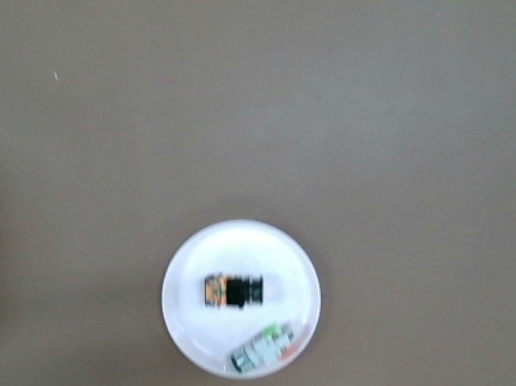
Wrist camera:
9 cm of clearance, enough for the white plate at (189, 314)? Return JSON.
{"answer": false}
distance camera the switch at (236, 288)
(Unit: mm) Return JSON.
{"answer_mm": 620}
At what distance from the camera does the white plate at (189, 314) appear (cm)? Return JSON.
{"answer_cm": 63.4}
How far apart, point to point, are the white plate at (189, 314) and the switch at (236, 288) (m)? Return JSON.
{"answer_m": 0.068}
